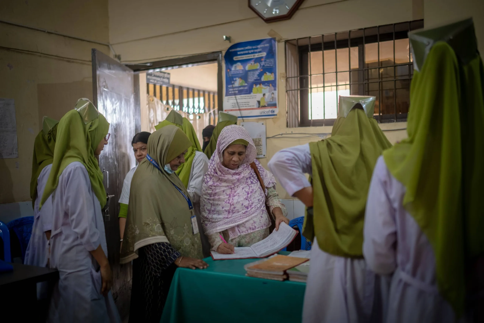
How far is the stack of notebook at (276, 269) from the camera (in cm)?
174.1
